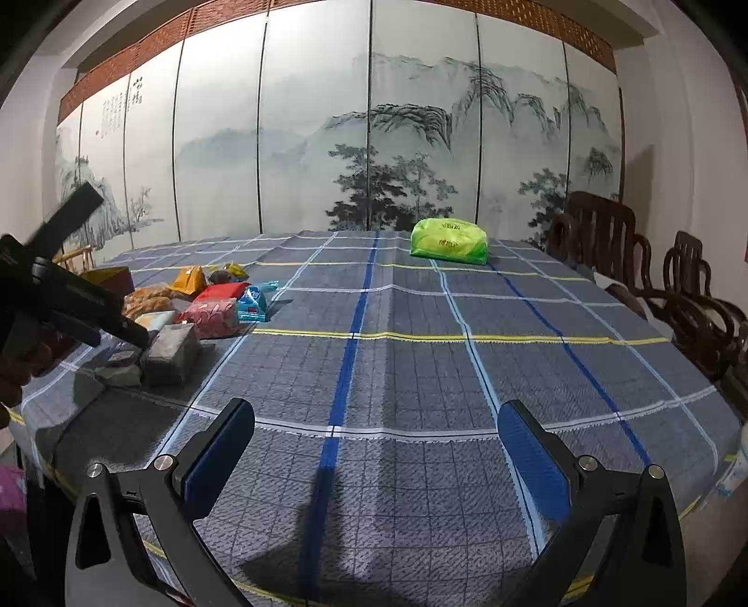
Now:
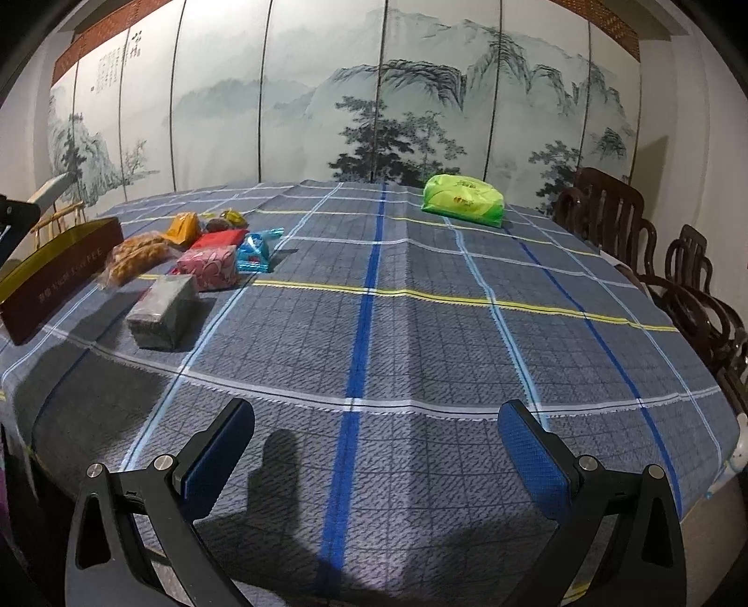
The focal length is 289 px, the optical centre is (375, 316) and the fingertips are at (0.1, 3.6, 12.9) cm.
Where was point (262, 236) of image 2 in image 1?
[259, 289]
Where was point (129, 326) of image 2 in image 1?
[143, 366]
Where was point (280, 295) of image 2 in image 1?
[276, 341]
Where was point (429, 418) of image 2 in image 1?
[398, 442]
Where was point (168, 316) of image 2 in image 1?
[177, 357]
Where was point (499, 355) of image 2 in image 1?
[470, 384]
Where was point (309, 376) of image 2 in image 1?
[298, 408]
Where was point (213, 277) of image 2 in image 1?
[217, 326]
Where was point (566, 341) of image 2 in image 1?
[540, 366]
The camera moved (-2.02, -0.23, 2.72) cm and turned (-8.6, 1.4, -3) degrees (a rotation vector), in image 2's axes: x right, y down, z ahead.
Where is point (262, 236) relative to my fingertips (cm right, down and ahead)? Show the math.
In image 1: (259, 289)
Lens distortion: too large to triangulate
Estimated depth: about 25.1 cm
Right of the camera: about -10.6 cm
Down from the camera: about -7.5 cm
Offset = (right, down, depth) - fingertips = (-10.6, -7.5, 25.1) - (0.1, 3.6, 12.9) = (-10.7, -11.1, 12.2) cm
If I closed now, would that point be between the fingertips? no
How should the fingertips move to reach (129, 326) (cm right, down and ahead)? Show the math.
In image 1: (143, 366)
Lens distortion: too large to triangulate
Estimated depth: about 13.9 cm
Right of the camera: about -16.3 cm
Down from the camera: about 0.7 cm
Offset = (right, down, depth) - fingertips = (-16.3, 0.7, 13.9) - (0.1, 3.6, 12.9) = (-16.4, -2.9, 1.0) cm
If I closed now, would that point be between the fingertips? no
